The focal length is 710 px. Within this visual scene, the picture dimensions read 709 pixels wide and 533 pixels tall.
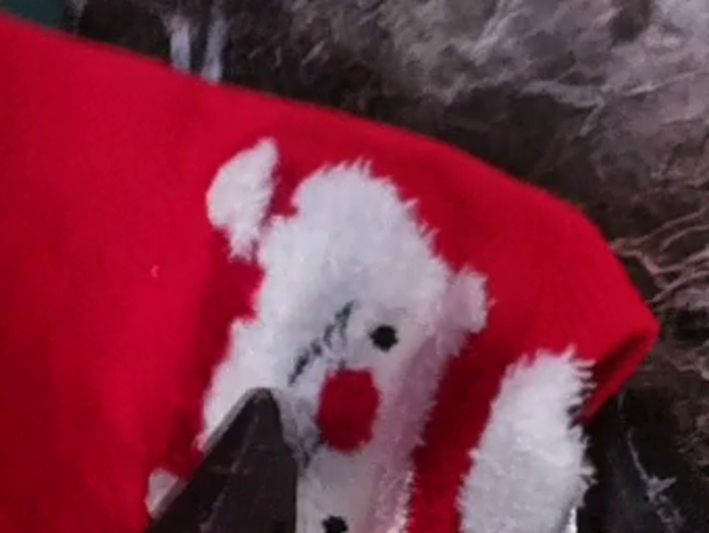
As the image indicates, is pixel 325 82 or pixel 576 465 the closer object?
pixel 576 465

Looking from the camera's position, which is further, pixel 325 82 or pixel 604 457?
pixel 325 82

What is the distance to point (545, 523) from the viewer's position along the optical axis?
0.266ft

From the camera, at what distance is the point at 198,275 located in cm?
9.0

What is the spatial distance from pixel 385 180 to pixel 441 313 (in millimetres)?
17

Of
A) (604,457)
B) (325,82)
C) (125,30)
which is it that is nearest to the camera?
(604,457)

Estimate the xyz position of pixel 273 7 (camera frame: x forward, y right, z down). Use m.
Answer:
(0.103, -0.013, -0.039)

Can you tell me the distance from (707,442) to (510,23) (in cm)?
6.1

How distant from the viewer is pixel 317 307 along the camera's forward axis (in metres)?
0.084

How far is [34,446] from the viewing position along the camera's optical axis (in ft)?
0.268

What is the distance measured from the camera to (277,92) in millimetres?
106

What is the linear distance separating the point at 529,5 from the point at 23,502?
3.50 inches

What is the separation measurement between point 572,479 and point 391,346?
0.087 feet

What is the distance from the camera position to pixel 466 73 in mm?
89

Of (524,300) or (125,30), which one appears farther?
(125,30)

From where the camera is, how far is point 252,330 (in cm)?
8.7

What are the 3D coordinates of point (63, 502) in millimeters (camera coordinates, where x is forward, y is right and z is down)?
(83, -37, 31)

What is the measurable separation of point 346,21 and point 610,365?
0.059m

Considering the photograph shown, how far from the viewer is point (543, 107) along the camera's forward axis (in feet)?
0.279

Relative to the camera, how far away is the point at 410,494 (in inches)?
3.64

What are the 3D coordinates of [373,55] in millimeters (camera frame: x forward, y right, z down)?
(96, 2, -29)

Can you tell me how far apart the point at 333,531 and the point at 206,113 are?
5.7 cm

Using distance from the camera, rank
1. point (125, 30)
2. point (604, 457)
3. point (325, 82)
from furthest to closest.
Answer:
point (125, 30) → point (325, 82) → point (604, 457)
